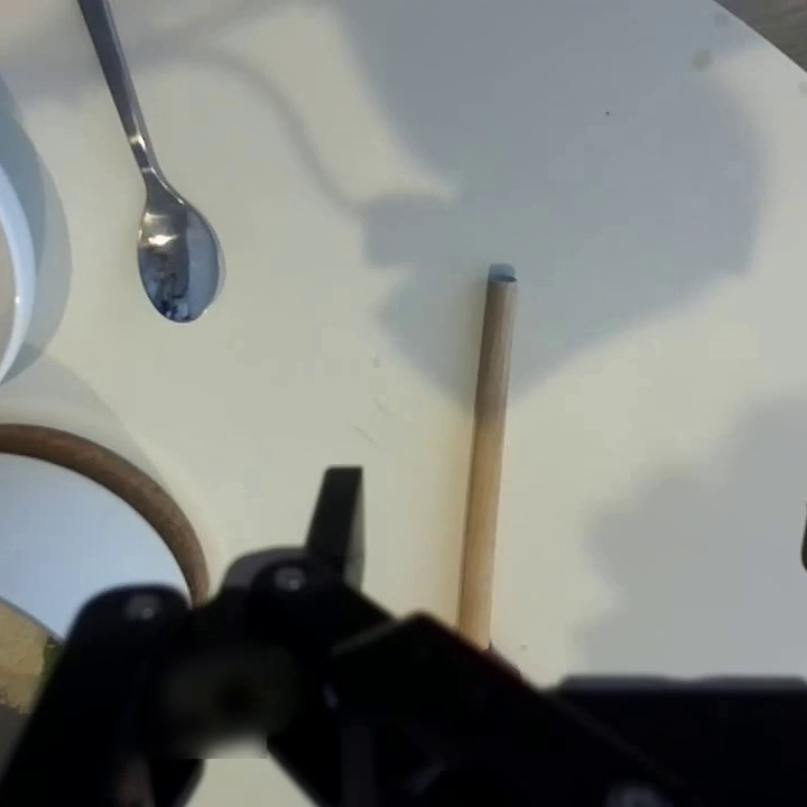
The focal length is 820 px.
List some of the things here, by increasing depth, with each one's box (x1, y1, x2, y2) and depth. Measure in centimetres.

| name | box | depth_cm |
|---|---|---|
| metal spoon | [78, 0, 223, 322] | 36.9 |
| wooden stick | [458, 267, 517, 649] | 42.9 |

